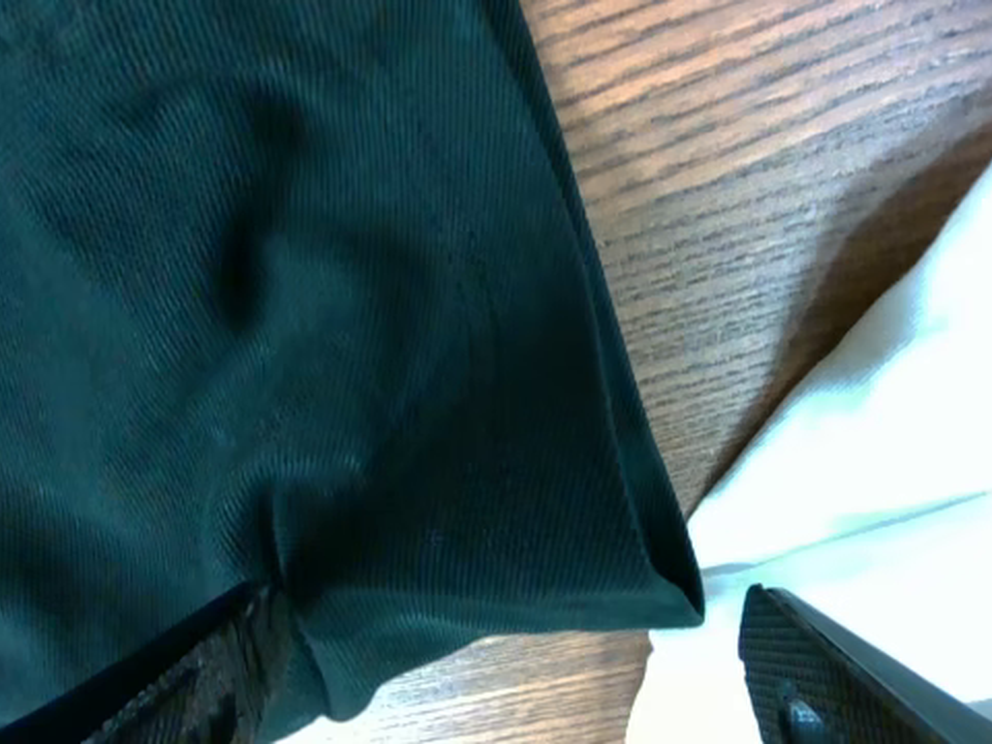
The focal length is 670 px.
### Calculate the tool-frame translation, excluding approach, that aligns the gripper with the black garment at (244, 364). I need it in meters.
left: 0.047 m, up: 0.023 m

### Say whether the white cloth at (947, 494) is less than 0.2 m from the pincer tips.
yep

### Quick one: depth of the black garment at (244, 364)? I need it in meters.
approximately 0.116 m

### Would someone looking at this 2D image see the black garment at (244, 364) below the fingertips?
nope

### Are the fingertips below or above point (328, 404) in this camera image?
below

